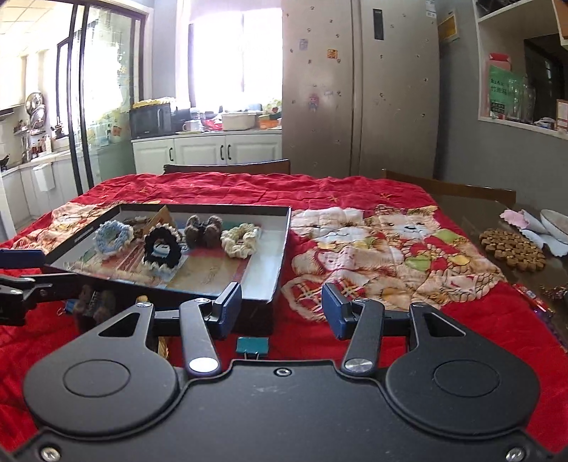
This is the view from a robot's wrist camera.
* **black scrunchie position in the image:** (162, 251)
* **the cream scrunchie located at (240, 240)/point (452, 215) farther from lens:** point (452, 215)
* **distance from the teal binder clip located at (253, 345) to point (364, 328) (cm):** 15.4
